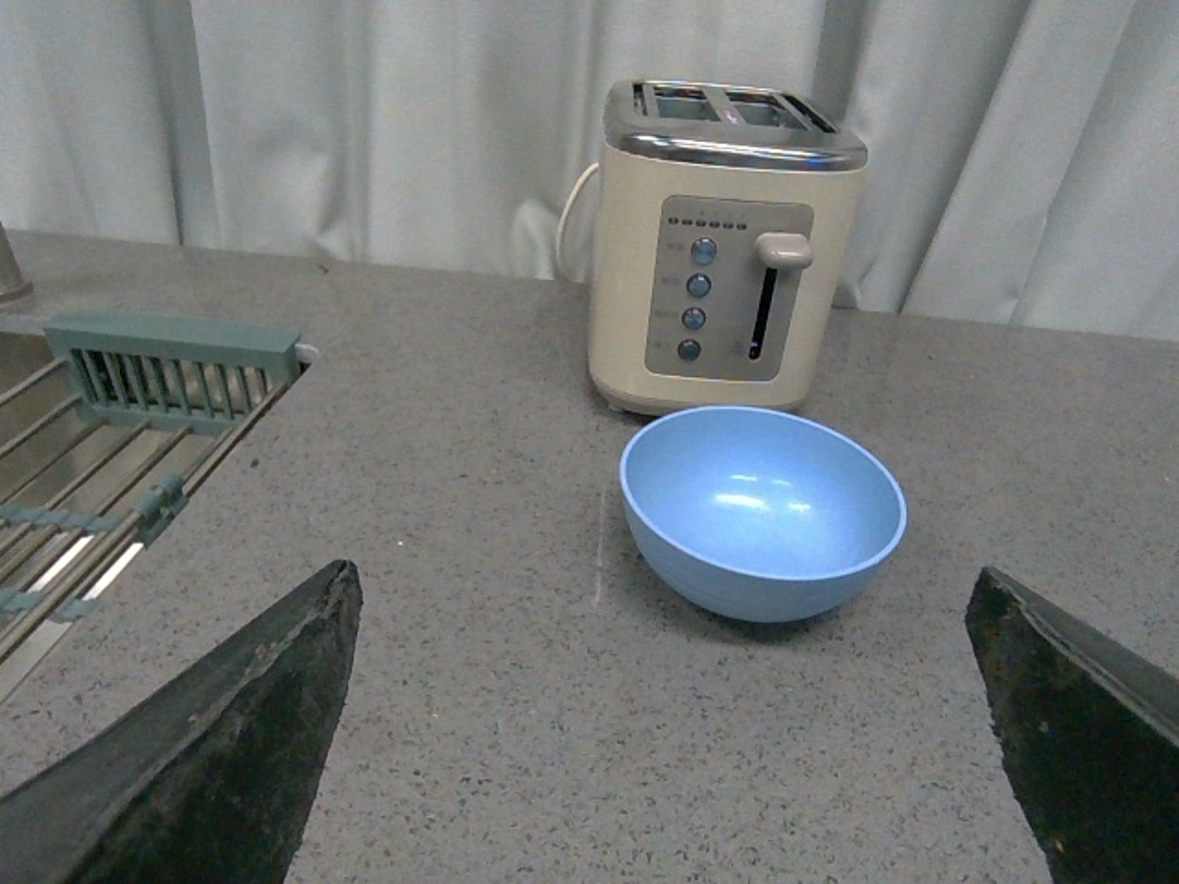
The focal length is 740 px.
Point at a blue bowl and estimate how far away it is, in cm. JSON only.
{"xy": [759, 511], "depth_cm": 41.6}
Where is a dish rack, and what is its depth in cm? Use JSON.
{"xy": [140, 400], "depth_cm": 61.1}
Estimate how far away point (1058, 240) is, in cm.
64.4
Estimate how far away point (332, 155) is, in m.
0.686
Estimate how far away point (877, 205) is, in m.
0.639
